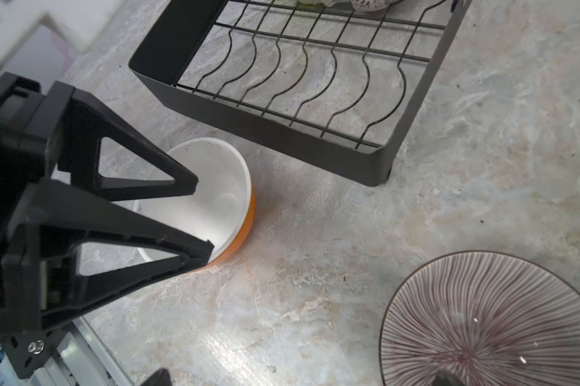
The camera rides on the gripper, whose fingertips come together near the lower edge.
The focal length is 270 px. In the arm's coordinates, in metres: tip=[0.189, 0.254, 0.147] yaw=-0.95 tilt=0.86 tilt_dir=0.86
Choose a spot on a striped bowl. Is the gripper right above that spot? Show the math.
Striped bowl: at (505, 357)
Where the gripper would land: (351, 360)
Offset right in the picture: about 0.107 m
Offset up in the picture: about 0.006 m
Picture right, in the arm's axes = (cos(yaw), sin(yaw)) = (cos(-0.95), sin(-0.95)) = (0.582, -0.813)
Picture up, in the arm's axes = (-sin(yaw), cos(yaw)) = (0.813, 0.582)
Move = offset right * picture right + offset up * picture up = 0.107 * (0.582, -0.813) + 0.006 * (0.813, 0.582) = (0.067, -0.083) m
New position = tip + move = (0.189, 0.254) + (0.067, -0.083) = (0.256, 0.171) m
Distance to move = sqrt(0.067^2 + (-0.083)^2) = 0.107 m
Lined up (within 0.02 m)? 0.107 >= 0.02, so no
